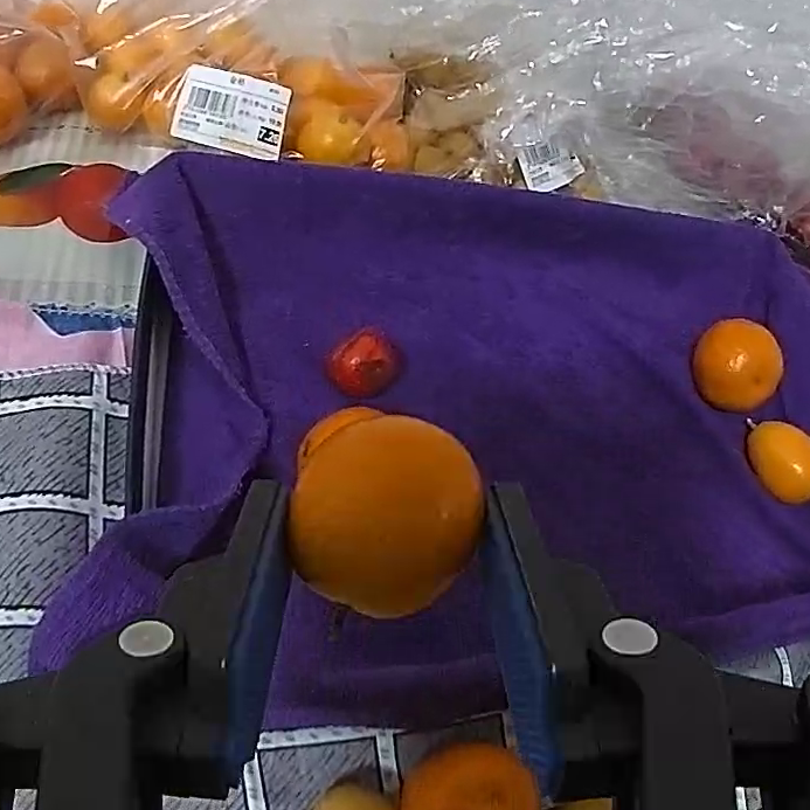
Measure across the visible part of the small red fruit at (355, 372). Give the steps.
Real span ≈ 2.5 cm
Edges: (338, 390), (388, 340)
Span in the image = √((388 - 338)² + (390 - 340)²) = 71 px
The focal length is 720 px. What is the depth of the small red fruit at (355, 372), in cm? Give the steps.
Distance from the camera = focal length · real span / span in the image = 720 · 2.5 / 71 = 25.4 cm
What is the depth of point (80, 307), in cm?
26.3
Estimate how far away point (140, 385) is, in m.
0.217
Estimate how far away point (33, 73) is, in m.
0.314
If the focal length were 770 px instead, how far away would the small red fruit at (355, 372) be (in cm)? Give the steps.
Distance from the camera = focal length · real span / span in the image = 770 · 2.5 / 71 = 27.1 cm
